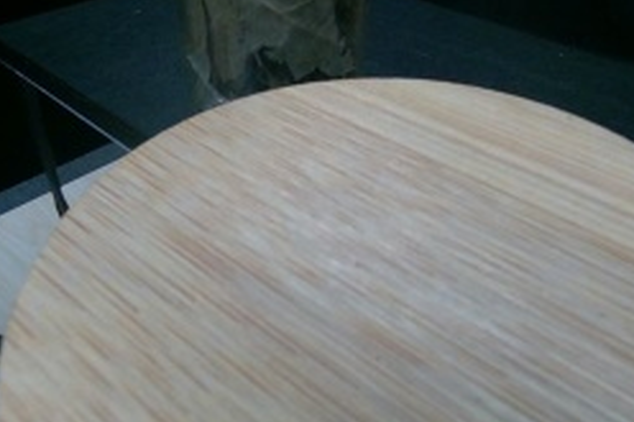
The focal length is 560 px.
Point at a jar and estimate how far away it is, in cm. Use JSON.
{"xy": [274, 1], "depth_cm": 16.3}
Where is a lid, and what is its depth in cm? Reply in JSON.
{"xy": [428, 318], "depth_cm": 6.2}
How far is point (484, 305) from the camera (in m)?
0.062
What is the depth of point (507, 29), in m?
0.294
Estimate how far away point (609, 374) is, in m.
0.056
